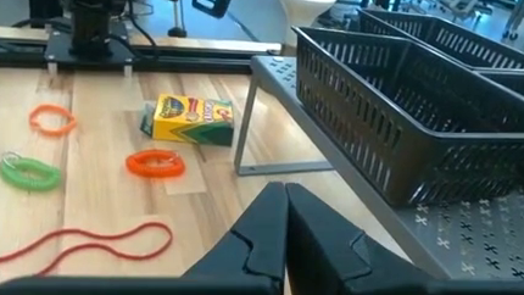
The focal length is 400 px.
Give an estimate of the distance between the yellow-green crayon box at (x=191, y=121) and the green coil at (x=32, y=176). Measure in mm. 178
